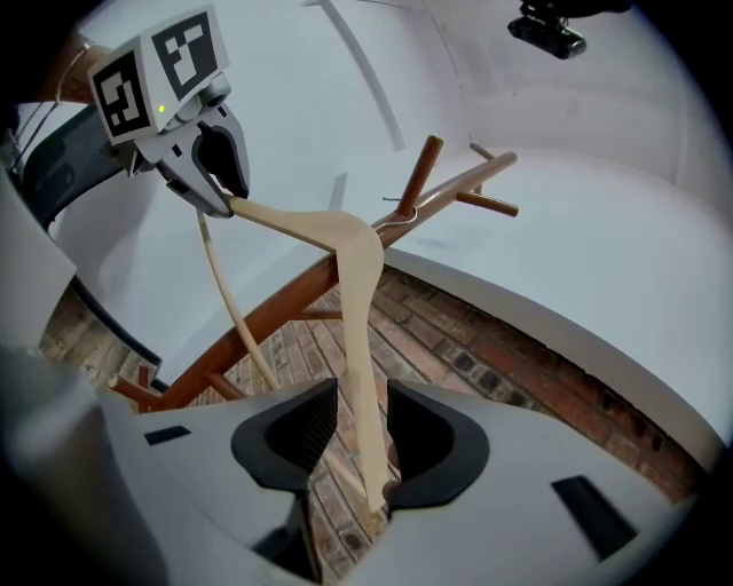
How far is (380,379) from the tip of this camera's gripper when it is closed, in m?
0.31

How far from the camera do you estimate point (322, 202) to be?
81.2 centimetres

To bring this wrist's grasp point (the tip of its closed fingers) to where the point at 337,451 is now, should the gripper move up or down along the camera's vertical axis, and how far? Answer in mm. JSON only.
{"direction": "down", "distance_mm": 281}

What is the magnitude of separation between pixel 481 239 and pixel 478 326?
0.673ft

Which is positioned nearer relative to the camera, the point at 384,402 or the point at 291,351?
the point at 384,402

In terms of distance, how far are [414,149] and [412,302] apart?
1.04 meters

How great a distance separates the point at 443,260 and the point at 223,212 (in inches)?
15.35

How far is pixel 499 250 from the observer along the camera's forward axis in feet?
1.01

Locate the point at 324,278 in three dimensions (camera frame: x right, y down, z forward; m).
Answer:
(-0.041, -0.014, 0.164)

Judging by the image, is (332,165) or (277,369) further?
(332,165)

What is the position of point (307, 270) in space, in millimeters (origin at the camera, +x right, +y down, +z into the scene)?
(-59, -22, 166)

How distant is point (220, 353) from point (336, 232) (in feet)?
0.55

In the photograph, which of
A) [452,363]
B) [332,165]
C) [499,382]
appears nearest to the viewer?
[499,382]

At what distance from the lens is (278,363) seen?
0.53 meters

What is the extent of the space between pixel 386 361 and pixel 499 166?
49.5 centimetres

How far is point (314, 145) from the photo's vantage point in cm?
69.1

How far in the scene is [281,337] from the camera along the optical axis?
0.63 metres

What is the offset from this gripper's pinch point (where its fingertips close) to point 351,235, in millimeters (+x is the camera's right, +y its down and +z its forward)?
(-8, -107, 49)

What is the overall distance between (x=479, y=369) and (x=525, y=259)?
9.37 inches

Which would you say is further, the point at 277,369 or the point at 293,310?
the point at 277,369

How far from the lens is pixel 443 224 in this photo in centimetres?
45.9

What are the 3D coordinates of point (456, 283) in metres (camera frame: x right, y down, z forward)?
(0.197, -0.022, 0.355)

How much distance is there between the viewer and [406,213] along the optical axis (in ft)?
0.59

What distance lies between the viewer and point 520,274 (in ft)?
0.82

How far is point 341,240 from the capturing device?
154 millimetres

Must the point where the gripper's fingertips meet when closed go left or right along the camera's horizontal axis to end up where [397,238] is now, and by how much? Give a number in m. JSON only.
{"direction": "right", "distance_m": 0.043}

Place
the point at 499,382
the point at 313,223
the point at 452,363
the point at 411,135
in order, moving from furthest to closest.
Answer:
the point at 411,135, the point at 452,363, the point at 499,382, the point at 313,223
